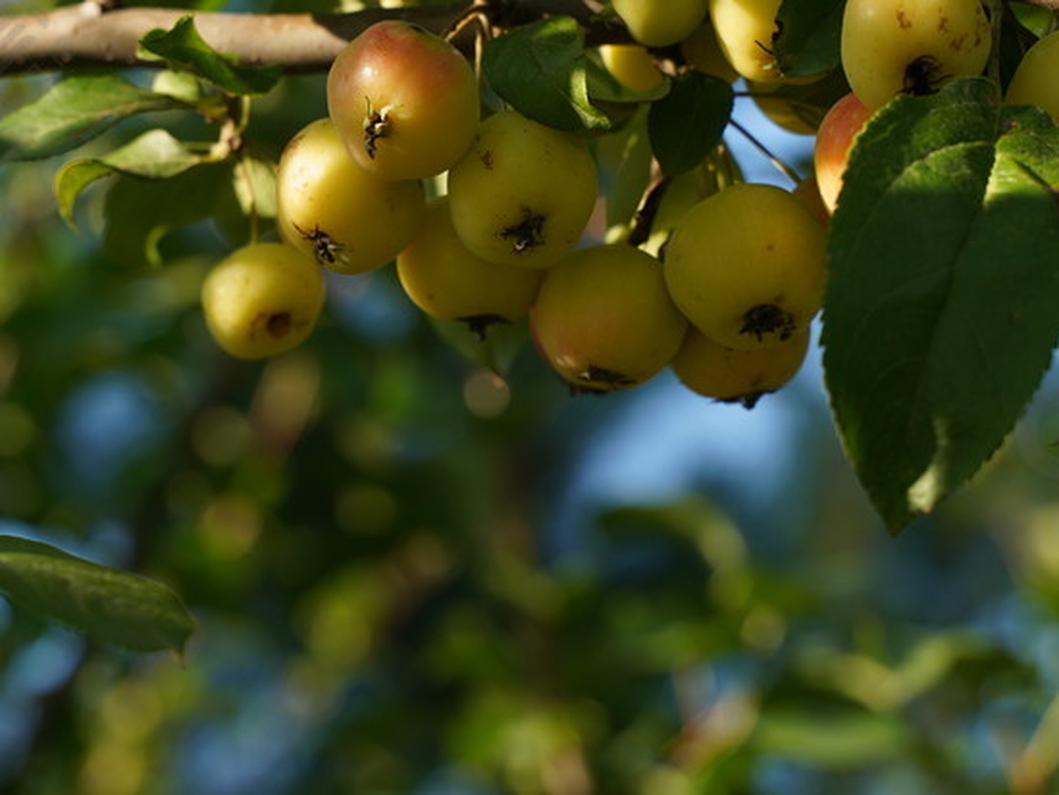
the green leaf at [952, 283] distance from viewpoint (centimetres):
35.9
